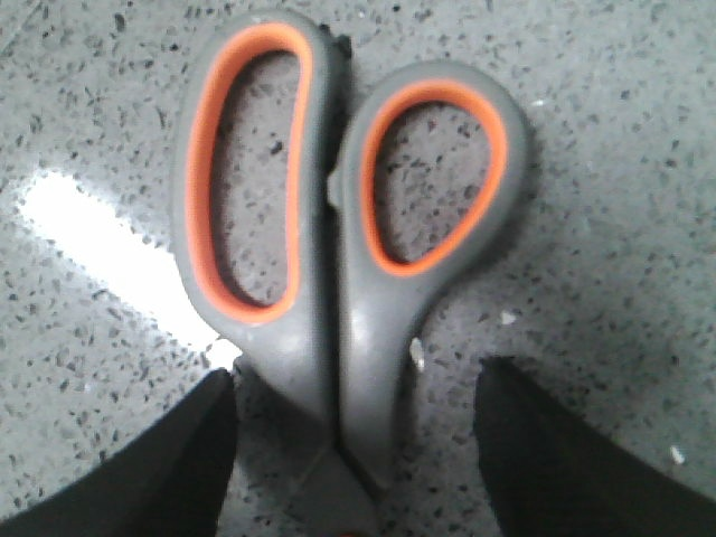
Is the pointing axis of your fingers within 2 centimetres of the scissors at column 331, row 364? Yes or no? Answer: Yes
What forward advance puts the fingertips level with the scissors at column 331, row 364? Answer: 0.7 centimetres forward.
